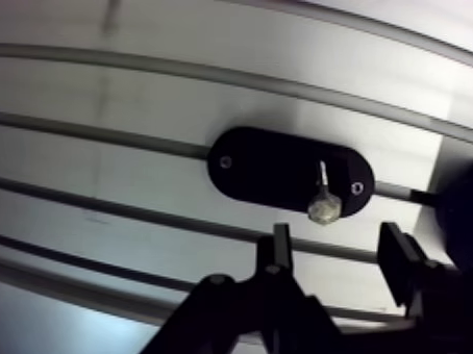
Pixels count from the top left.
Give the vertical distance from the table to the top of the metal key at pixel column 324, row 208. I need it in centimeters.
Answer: Its top is 5.7 cm up.
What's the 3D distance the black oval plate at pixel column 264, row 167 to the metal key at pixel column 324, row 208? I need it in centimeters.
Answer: approx 5.5 cm
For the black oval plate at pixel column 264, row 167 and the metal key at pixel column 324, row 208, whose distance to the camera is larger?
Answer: The black oval plate, I'd say.
